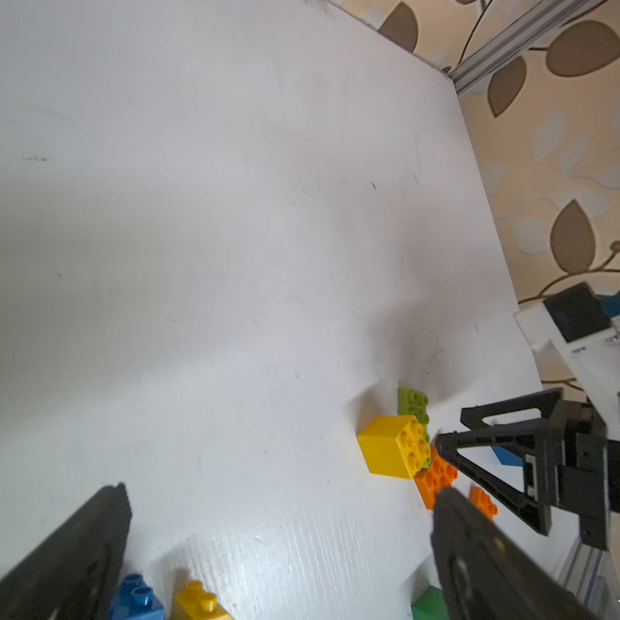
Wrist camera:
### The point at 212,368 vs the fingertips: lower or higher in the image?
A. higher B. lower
A

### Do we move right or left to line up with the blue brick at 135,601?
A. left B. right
A

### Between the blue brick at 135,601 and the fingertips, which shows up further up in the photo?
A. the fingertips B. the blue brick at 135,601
A

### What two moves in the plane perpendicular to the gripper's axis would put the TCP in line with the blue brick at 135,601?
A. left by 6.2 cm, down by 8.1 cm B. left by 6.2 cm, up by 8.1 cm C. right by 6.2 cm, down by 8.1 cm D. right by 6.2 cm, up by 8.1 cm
A

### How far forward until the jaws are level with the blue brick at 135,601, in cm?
1.6 cm.

